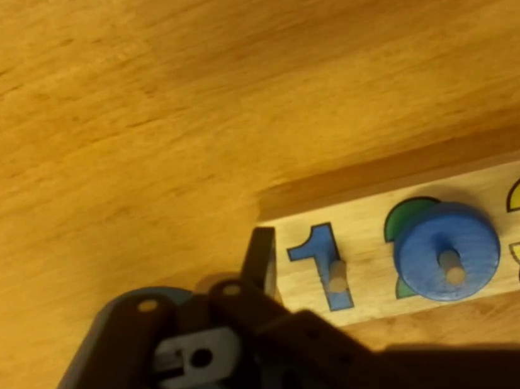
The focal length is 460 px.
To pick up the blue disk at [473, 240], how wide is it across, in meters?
0.038 meters
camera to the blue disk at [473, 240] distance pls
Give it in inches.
6.5 inches
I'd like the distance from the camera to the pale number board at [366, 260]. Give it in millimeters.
180 millimeters
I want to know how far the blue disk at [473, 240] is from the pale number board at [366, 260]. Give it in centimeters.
4.1 centimeters
